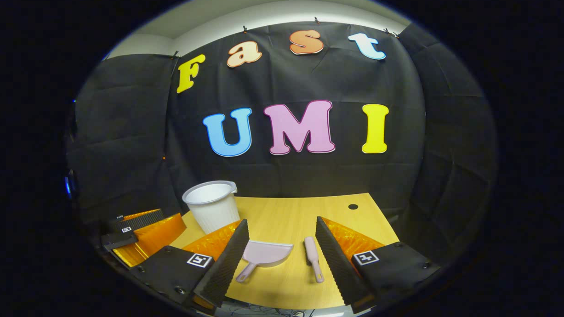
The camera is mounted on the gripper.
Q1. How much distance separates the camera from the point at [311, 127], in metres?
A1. The depth is 0.549 m.

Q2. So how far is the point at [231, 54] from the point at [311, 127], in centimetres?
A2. approx 52.6 cm

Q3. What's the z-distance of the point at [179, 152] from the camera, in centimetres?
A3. It's 69.2 cm away.

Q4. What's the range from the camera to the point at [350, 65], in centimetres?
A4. 42.3 cm.

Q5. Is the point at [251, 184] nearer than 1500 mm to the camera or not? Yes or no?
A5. Yes.

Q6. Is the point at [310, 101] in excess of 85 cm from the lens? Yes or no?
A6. No.

